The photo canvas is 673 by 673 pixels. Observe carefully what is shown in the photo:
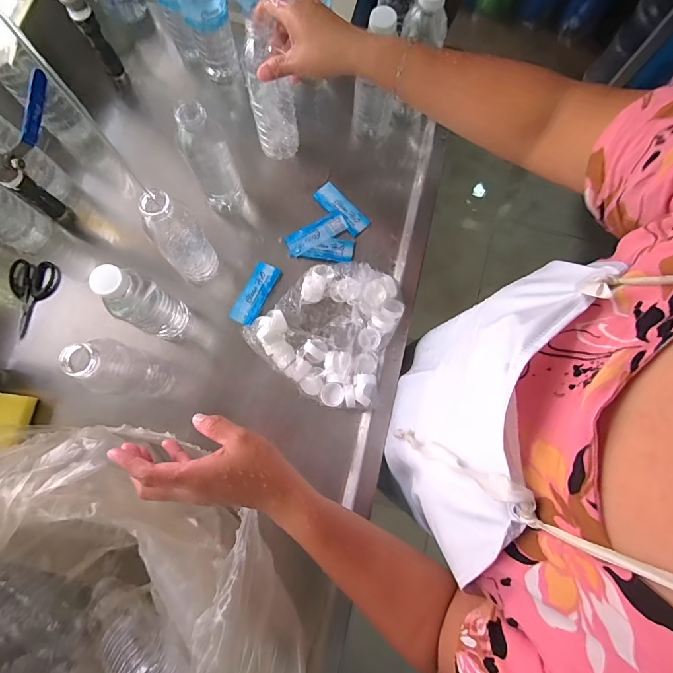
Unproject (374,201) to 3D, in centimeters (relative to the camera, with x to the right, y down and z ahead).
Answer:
(6.3, -22.5, 61.9)

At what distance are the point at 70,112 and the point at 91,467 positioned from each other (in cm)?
50.5

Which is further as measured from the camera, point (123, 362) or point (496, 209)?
point (496, 209)

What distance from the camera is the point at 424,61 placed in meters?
0.38

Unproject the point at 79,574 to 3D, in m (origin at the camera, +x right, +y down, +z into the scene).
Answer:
(-0.312, 0.289, 0.451)

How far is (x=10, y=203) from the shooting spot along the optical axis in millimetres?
488

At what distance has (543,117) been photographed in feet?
1.15

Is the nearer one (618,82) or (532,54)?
(618,82)

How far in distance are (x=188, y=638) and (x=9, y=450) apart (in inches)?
11.48

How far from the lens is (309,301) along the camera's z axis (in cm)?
53.1

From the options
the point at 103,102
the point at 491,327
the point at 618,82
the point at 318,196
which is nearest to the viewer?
the point at 491,327

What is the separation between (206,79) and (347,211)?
0.34 m

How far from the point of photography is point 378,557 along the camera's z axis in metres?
0.34

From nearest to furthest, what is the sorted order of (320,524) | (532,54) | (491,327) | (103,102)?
(491,327) < (320,524) < (103,102) < (532,54)

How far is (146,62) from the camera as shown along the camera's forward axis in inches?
25.12

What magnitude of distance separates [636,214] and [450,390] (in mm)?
190

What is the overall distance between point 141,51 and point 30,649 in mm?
885

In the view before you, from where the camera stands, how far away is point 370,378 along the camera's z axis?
0.49 m

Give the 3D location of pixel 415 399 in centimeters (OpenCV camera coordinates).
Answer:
(8.6, 6.8, 40.6)

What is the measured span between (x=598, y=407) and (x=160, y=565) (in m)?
0.41

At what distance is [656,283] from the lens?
21.7 centimetres

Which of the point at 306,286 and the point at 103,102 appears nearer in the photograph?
the point at 306,286

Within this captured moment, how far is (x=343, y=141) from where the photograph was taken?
1.983ft
